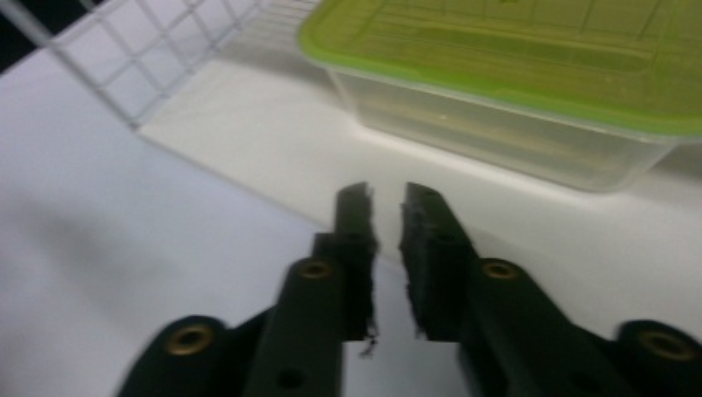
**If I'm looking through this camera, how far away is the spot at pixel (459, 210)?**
Close to 14.7 cm.

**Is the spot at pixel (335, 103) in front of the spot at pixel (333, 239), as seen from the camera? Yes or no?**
no

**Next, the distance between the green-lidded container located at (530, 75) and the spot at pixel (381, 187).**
Straight line: 9.5 cm.

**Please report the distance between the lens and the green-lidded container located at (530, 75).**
Around 17.7 cm.

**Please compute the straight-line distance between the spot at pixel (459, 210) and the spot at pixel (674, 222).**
Roughly 7.3 cm in a straight line.

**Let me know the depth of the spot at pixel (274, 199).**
Roughly 17.2 cm.

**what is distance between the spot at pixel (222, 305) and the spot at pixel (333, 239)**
~10.4 cm

